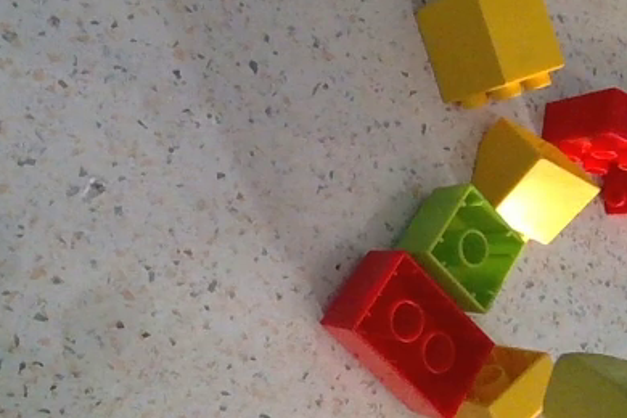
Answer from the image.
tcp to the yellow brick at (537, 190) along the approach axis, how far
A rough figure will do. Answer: 13 centimetres
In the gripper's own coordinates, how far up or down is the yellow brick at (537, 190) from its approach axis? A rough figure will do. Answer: down 4 centimetres
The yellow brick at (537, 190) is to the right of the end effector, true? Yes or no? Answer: yes
